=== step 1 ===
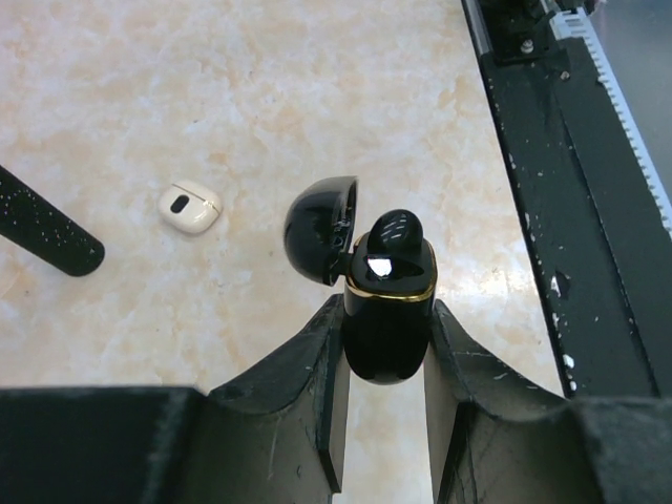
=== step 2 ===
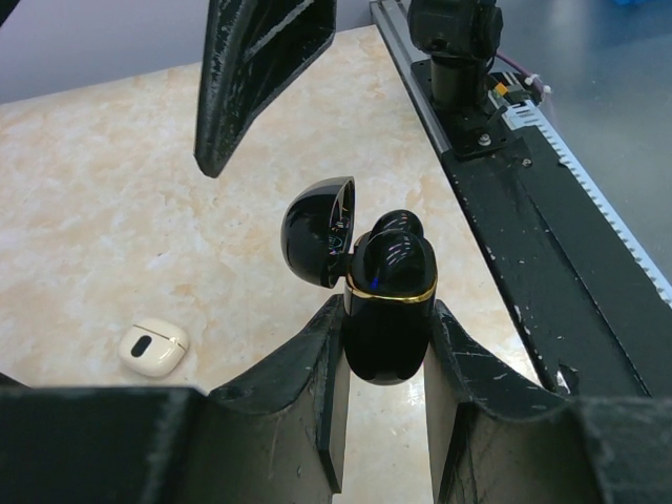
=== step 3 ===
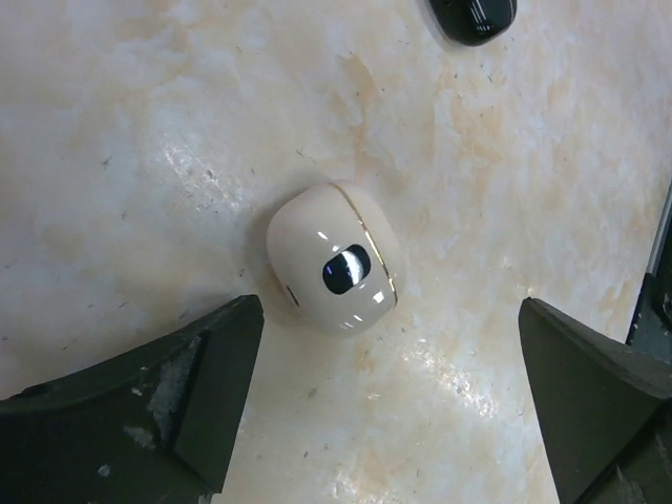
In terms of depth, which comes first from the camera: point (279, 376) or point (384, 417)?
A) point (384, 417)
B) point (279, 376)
B
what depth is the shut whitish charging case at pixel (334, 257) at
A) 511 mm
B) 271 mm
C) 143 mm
C
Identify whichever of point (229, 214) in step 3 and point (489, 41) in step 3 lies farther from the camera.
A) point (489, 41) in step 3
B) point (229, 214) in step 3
A
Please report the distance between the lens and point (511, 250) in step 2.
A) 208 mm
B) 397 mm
B
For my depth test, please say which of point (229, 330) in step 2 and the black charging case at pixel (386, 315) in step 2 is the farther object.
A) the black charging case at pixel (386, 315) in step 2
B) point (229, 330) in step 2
B
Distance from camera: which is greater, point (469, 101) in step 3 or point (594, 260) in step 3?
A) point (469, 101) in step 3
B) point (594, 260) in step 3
B
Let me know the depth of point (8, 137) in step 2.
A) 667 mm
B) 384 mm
A
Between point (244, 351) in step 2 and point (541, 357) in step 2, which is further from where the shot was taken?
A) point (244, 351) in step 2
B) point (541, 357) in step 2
A
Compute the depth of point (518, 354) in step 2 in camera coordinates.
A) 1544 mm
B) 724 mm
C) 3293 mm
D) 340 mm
D
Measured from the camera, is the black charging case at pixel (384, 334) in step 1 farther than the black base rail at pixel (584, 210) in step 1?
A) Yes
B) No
B
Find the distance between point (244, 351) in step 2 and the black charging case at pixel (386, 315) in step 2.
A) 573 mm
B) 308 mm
B
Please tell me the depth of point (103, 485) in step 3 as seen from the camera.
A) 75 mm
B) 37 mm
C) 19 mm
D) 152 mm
A
